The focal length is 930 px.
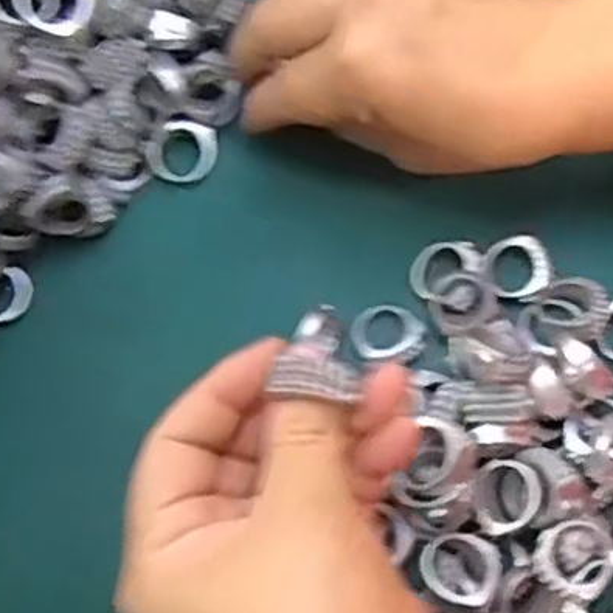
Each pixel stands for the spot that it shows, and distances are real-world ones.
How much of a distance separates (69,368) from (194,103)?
0.363 ft

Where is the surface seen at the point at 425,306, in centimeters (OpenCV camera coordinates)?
(4.3, 0.0, 33.5)

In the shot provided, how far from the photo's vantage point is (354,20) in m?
0.286

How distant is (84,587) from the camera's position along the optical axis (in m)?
0.324

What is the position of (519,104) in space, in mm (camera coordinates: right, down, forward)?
(67, -64, 287)

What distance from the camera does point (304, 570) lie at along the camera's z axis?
0.744 feet

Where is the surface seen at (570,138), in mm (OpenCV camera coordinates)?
(87, -55, 297)

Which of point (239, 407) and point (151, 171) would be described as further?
point (151, 171)

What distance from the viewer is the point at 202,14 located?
35.6cm

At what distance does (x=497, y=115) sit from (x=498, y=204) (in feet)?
0.234

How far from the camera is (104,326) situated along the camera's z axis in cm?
35.1

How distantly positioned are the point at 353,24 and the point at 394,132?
37mm

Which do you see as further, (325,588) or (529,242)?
(529,242)

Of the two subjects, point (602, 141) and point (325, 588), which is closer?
point (325, 588)

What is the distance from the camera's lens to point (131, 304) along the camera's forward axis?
35.3 cm

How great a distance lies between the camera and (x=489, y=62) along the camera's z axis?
28.1 cm

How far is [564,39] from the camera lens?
286 mm

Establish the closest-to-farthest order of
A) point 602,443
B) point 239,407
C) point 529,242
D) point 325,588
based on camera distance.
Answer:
point 325,588 < point 239,407 < point 602,443 < point 529,242

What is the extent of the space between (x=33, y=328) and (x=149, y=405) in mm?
53

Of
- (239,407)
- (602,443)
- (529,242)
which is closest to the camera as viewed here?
(239,407)

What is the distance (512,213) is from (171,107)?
0.454 feet

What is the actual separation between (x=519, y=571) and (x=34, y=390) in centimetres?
18.0

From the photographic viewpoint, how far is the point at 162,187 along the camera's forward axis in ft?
1.193
